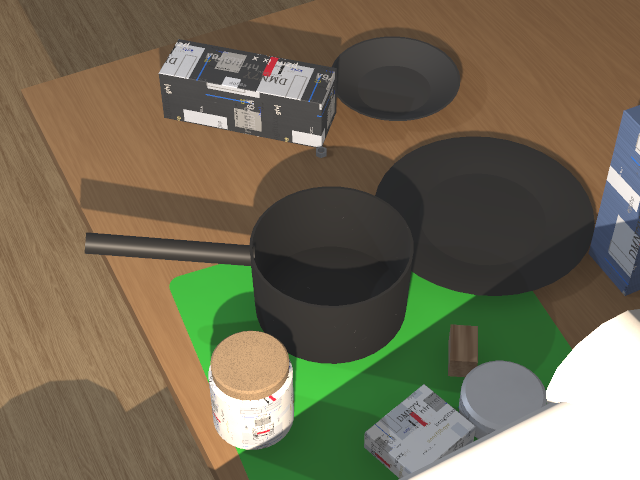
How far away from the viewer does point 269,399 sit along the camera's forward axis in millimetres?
1147

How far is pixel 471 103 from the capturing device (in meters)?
1.553

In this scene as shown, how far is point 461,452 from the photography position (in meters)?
0.815

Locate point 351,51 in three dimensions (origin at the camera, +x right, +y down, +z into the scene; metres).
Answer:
(0.041, -0.246, 1.589)

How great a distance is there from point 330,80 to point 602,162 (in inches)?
13.57

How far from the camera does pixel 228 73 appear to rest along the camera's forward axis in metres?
1.478

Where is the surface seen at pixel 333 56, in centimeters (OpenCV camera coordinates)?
(1.8, -24.3, 161.6)

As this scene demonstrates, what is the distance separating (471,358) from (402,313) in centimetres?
9.2

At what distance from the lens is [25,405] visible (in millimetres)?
2031

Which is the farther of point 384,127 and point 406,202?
point 384,127

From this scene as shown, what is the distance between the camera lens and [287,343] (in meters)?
1.271

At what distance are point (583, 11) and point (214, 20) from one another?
48.08 inches

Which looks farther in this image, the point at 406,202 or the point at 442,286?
the point at 406,202

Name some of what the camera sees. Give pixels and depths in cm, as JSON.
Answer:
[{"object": "box", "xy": [418, 433], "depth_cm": 118.4}, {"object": "jar", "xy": [251, 390], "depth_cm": 113.3}]

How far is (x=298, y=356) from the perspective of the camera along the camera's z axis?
1278 mm

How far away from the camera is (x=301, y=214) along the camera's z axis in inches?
52.54

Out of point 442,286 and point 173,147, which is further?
point 173,147

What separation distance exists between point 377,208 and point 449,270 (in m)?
0.111
